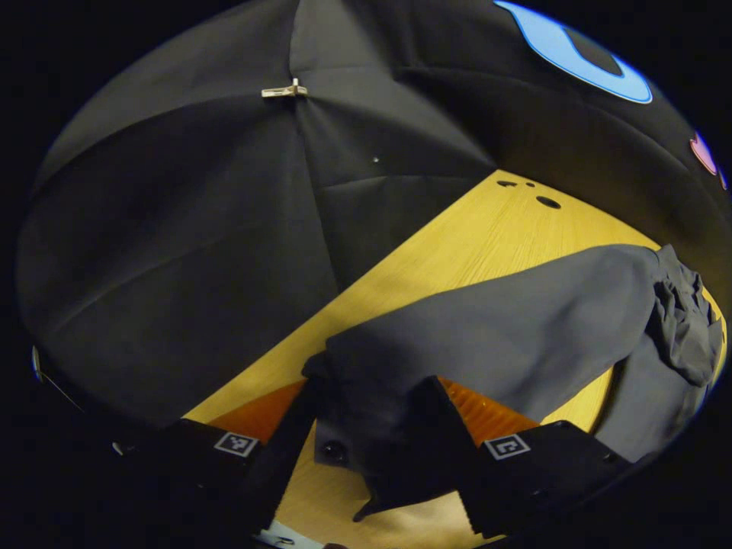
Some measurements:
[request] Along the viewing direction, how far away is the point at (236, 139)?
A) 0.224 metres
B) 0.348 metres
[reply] B) 0.348 metres
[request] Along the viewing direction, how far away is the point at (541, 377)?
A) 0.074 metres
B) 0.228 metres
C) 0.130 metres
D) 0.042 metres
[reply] C) 0.130 metres
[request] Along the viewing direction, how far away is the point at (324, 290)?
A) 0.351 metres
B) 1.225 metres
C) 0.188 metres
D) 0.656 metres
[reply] D) 0.656 metres
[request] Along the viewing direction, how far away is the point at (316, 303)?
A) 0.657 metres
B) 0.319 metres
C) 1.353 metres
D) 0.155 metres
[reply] A) 0.657 metres
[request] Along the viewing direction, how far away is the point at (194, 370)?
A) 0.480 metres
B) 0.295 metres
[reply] A) 0.480 metres
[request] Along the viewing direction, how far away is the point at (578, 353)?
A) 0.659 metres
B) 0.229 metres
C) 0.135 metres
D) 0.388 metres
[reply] C) 0.135 metres
